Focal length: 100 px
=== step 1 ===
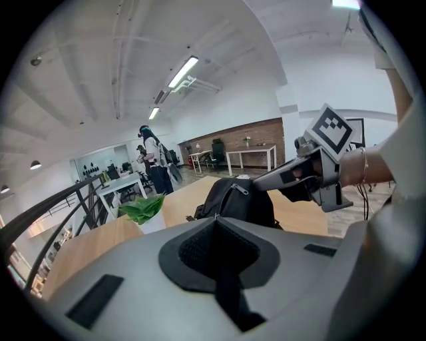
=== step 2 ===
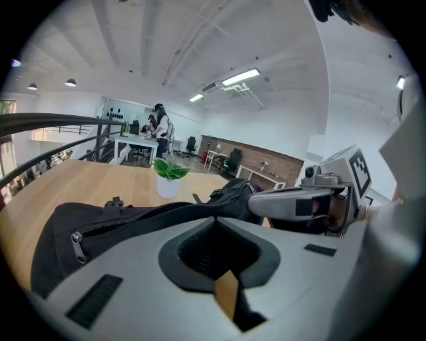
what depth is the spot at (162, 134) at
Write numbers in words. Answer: two hundred eight centimetres
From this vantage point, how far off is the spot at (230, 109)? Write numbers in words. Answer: four hundred twenty centimetres
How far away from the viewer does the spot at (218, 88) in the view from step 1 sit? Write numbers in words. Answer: two hundred seventy-two centimetres
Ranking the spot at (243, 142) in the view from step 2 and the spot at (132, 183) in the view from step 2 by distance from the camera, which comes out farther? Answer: the spot at (243, 142) in the view from step 2
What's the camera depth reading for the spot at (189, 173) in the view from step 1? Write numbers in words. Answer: four hundred ten centimetres
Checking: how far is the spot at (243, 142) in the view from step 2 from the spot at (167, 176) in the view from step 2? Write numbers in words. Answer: three hundred sixty-seven centimetres
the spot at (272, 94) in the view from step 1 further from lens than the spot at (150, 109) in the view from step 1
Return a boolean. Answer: false
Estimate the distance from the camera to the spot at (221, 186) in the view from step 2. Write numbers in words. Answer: seventy-one centimetres
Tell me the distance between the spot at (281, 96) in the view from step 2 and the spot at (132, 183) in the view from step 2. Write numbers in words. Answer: three hundred sixty-three centimetres
